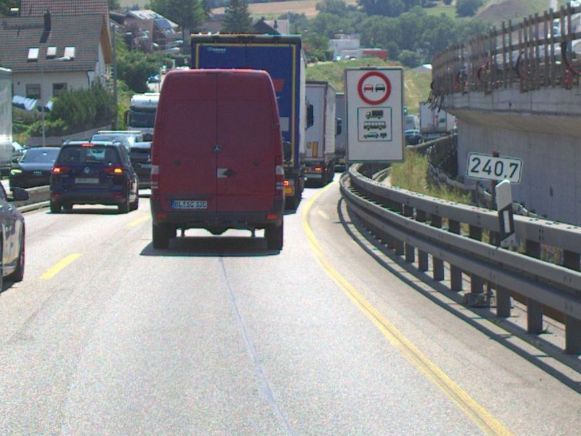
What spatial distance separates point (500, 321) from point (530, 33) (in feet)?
125

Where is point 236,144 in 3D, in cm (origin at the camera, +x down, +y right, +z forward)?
(-104, -76, 3293)

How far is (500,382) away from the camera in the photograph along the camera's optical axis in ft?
50.7

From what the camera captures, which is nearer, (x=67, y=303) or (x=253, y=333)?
(x=253, y=333)

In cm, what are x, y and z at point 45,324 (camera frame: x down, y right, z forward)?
(91, -211, 1988)

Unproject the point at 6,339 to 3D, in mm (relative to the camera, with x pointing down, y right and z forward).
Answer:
(963, -2257, 18345)

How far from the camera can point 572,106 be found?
5132 cm

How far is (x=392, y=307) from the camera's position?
22511 millimetres

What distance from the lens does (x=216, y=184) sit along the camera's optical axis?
108ft

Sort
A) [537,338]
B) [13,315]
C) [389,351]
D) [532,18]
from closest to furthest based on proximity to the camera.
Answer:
[389,351] → [537,338] → [13,315] → [532,18]

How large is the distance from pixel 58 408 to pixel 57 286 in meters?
11.5

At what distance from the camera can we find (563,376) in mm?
15965

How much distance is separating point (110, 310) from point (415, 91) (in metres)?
27.7

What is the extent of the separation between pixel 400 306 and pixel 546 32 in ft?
107

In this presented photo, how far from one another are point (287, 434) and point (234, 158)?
20424 mm

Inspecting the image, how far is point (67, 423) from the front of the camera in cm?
1292

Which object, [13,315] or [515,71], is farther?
[515,71]

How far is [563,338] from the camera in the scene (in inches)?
759

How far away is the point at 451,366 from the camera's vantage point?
648 inches

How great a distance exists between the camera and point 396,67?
161 feet

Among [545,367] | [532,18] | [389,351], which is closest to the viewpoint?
[545,367]

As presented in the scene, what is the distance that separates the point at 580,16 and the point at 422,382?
33314 mm

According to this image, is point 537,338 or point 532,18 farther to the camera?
point 532,18
